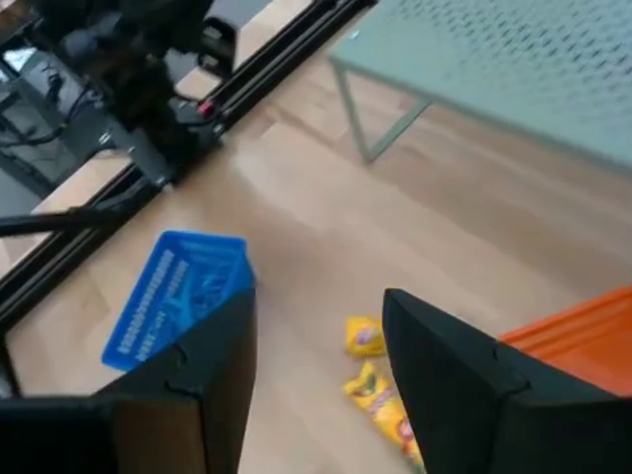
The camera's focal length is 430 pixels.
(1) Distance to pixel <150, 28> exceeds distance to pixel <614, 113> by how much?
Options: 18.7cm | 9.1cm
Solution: 9.1cm
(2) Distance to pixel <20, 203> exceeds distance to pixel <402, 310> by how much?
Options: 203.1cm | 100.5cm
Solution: 203.1cm
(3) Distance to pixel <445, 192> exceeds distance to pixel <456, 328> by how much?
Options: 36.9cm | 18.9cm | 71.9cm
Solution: 36.9cm
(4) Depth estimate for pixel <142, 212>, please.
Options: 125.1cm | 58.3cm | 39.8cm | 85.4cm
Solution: 58.3cm
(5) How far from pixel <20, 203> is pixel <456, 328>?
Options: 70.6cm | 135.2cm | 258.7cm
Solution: 258.7cm
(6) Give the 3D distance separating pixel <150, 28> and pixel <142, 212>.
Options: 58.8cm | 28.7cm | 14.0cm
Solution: 28.7cm
